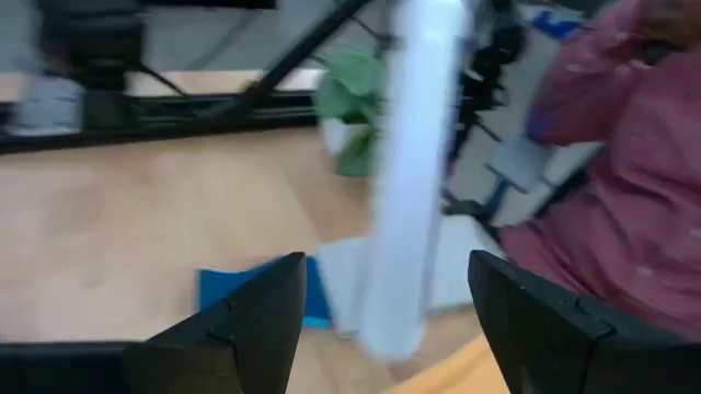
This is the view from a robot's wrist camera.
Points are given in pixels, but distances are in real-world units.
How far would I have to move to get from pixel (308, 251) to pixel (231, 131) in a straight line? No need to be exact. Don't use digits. twenty-one centimetres
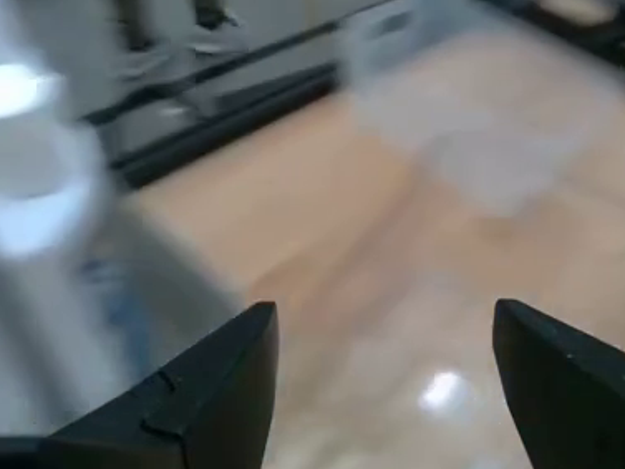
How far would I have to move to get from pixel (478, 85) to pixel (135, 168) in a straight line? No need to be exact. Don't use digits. thirty-four centimetres
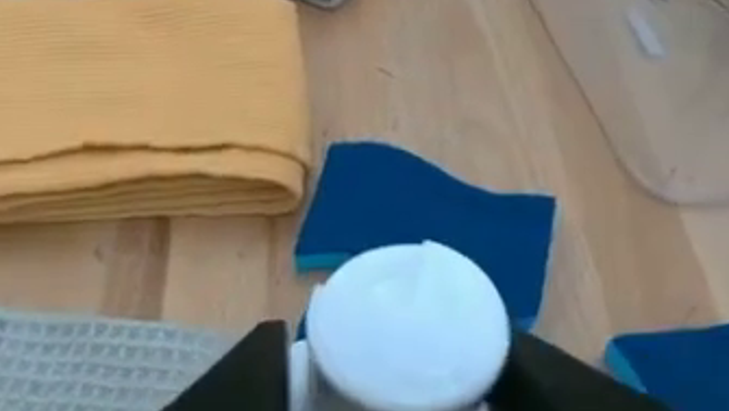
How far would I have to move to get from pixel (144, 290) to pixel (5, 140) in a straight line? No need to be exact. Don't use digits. nine centimetres
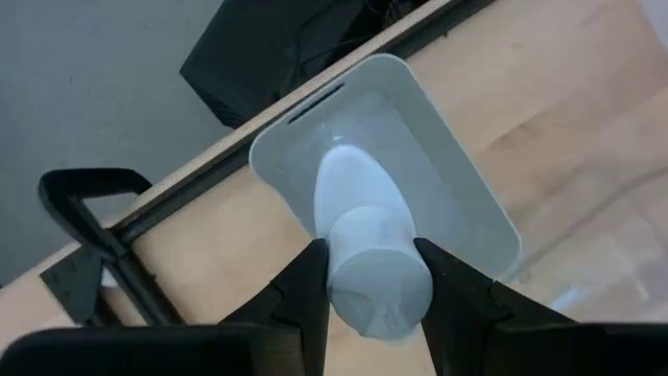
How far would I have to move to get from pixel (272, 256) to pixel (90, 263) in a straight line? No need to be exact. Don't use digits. seventeen centimetres
